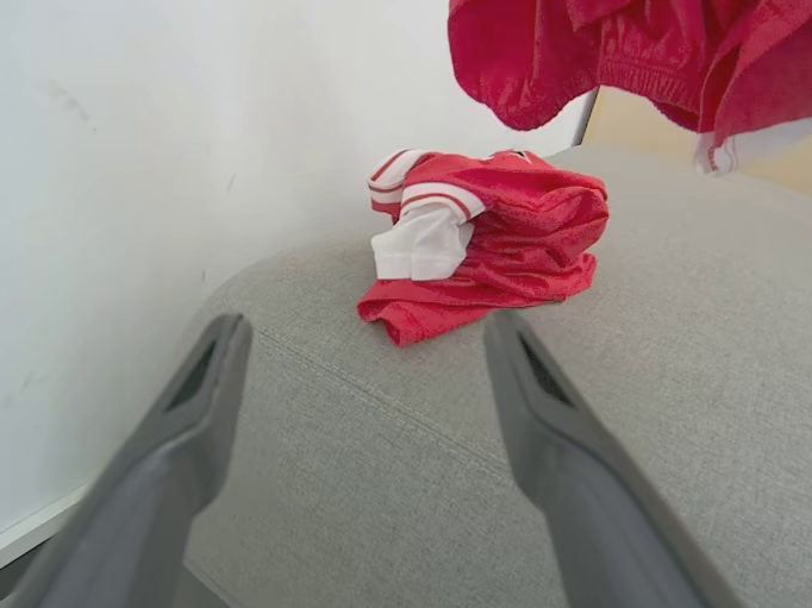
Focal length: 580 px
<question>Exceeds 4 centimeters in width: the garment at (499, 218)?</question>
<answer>yes</answer>
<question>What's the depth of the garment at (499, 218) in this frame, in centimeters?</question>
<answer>41.5 centimeters</answer>
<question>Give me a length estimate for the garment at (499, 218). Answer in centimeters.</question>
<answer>15.1 centimeters</answer>
